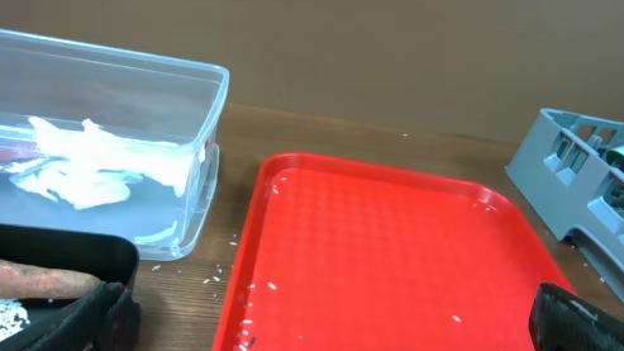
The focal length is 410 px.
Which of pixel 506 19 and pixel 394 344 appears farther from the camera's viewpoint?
pixel 506 19

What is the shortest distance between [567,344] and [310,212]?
0.337 metres

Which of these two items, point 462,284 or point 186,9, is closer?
point 462,284

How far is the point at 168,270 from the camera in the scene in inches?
12.70

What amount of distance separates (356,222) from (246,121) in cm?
23.6

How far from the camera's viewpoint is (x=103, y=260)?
285 mm

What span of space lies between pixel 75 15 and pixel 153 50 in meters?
0.100

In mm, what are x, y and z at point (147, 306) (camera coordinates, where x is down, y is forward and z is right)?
(90, 293, -113)

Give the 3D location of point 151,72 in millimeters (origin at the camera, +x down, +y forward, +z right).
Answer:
(-104, 419, -162)

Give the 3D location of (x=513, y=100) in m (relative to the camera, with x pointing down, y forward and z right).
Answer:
(-0.120, 0.636, 0.323)

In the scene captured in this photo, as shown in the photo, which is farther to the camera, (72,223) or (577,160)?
(577,160)

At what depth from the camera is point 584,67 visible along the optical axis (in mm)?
613

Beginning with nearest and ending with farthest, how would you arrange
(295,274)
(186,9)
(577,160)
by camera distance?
1. (295,274)
2. (577,160)
3. (186,9)

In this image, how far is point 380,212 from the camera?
434 mm

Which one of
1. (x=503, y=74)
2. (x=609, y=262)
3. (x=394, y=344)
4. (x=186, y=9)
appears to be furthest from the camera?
(x=503, y=74)

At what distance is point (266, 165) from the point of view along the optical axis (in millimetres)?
447

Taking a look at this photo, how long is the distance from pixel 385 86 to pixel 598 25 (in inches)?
13.05

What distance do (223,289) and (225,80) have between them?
0.630ft

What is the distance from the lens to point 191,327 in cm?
28.5

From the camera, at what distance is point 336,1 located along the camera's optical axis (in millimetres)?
541

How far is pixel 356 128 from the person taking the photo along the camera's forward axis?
1.997ft

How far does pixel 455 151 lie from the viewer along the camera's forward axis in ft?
1.976

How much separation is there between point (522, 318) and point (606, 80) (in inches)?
19.61
